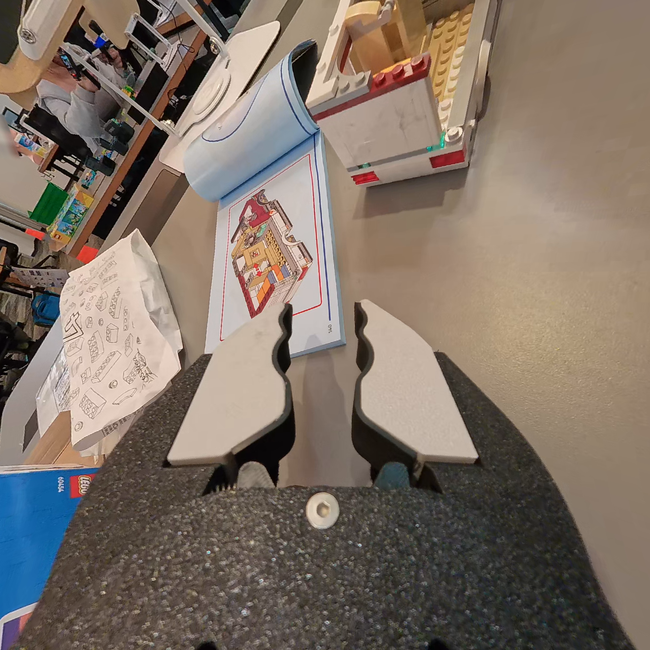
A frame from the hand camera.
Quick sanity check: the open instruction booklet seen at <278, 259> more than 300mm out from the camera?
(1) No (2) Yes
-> 1
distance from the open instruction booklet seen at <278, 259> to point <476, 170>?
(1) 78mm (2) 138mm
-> 2
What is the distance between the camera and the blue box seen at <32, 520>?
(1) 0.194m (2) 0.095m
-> 1
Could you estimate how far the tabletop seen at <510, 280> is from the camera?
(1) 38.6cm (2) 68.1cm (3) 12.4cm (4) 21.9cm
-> 3
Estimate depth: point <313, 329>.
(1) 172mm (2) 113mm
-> 1
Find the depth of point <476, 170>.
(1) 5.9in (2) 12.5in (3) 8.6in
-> 1
